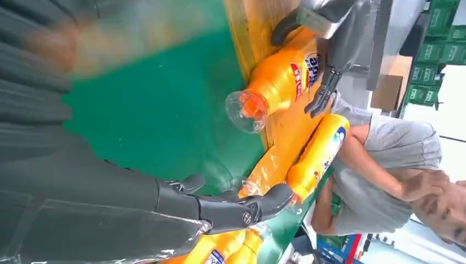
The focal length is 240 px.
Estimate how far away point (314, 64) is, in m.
0.368
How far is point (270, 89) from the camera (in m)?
0.319
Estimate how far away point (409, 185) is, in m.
0.682
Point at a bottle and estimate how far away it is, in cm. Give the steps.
Location: (285, 74)
Endpoints: (260, 62), (294, 101)
Size in the image = √((294 − 260)² + (101 − 62)²) = 52 px
Actual size ≈ 7.7 cm
Distance = focal length × actual size ÷ size in the image = 240 × 7.7 ÷ 52 = 35.5 cm
